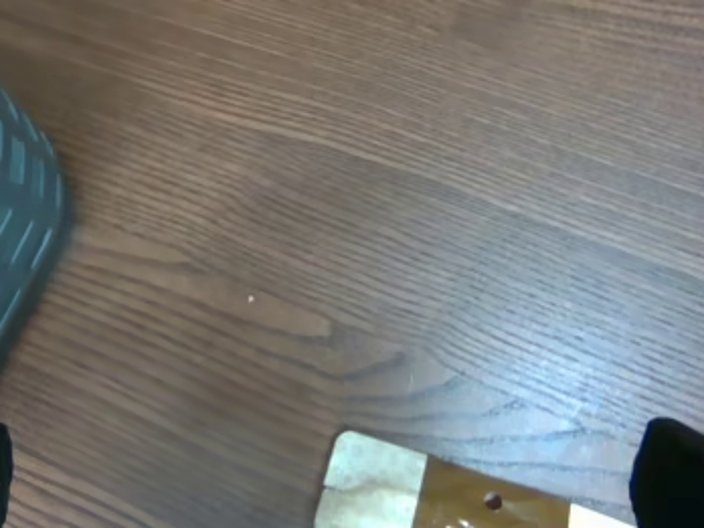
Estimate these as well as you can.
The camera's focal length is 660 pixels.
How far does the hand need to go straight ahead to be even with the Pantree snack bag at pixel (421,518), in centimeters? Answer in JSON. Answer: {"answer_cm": 13.4}
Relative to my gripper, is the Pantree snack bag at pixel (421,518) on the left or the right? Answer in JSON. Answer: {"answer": "right"}
